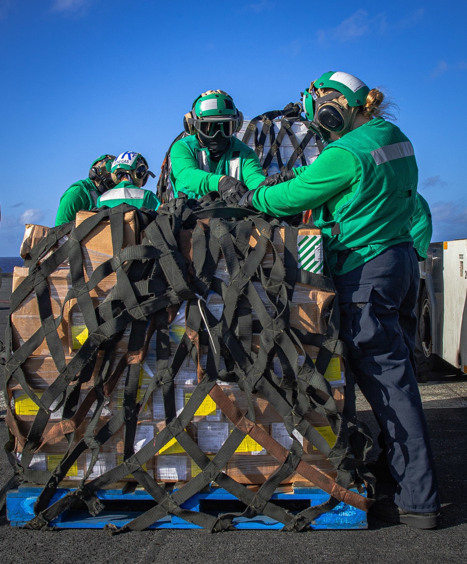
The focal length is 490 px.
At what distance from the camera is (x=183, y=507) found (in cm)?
281

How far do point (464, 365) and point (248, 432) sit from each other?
3.54 meters

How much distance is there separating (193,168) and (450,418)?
11.8ft

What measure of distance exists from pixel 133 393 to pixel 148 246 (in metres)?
0.82

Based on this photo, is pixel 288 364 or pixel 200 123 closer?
pixel 288 364

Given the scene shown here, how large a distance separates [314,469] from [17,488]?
5.83 ft

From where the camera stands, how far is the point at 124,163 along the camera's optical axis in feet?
20.7

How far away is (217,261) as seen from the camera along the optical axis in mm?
2773

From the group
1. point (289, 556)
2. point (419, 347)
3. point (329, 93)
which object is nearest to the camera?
point (289, 556)

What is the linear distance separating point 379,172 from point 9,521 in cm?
302

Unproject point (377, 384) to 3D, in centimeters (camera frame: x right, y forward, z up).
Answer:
(86, 293, -61)

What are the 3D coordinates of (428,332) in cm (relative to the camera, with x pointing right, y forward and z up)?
(275, 690, -71)

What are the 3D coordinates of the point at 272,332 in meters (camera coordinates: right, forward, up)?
(0.22, 2.69, -0.28)

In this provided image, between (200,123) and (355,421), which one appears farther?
(200,123)

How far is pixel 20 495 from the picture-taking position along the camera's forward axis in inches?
113

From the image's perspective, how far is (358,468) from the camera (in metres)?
2.80

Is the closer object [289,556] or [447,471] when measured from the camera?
[289,556]

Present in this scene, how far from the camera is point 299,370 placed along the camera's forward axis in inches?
107

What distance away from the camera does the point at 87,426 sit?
9.21ft

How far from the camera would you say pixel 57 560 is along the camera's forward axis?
256 cm

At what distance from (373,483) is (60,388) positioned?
6.10 ft

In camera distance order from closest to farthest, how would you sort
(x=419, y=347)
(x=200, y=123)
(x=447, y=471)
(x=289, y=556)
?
1. (x=289, y=556)
2. (x=447, y=471)
3. (x=200, y=123)
4. (x=419, y=347)

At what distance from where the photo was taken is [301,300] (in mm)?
2809
